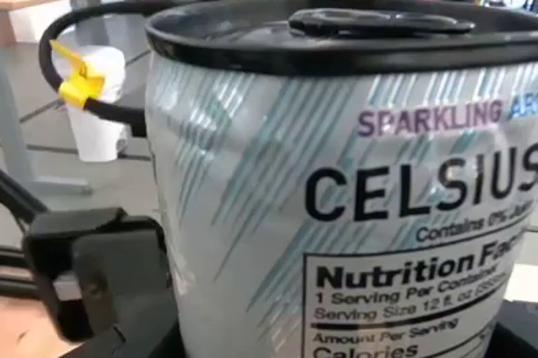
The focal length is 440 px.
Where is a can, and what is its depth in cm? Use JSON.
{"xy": [355, 114], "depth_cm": 4.4}
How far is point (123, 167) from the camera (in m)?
2.606
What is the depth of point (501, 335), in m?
0.073
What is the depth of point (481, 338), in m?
0.067
